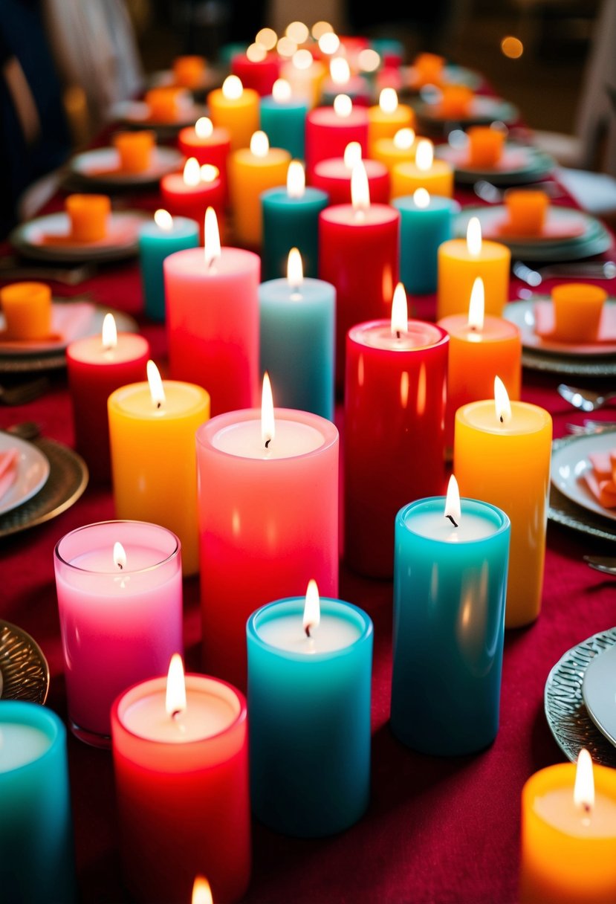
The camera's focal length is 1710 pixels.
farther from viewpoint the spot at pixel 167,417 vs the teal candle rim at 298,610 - the spot at pixel 167,417
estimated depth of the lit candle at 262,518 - 0.98 m
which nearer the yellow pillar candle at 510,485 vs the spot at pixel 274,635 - the spot at pixel 274,635
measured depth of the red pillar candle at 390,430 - 1.12 m
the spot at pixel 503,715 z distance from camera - 1.00 m
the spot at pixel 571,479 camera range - 1.24 m
